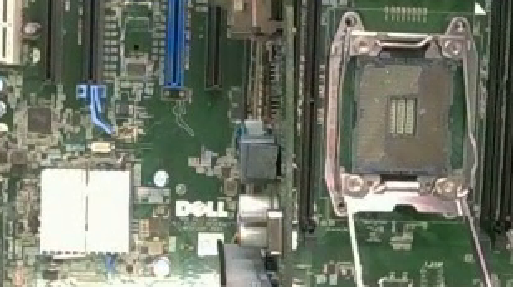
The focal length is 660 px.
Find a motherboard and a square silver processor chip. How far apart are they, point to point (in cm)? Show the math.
Motherboard: pixel (133, 100), depth ≈ 32.8 cm
Square silver processor chip: pixel (404, 98), depth ≈ 33.0 cm
Offset in the image plane ≈ 13.6 cm
Depth offset = 33.0 − 32.8 = 0.2 cm
Straight-line distance = √(offset in the image plane² + depth offset²) = √(13.6² + 0.2²) = 13.6 cm
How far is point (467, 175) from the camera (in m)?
0.33
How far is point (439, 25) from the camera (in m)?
0.33
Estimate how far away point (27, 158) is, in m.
0.33
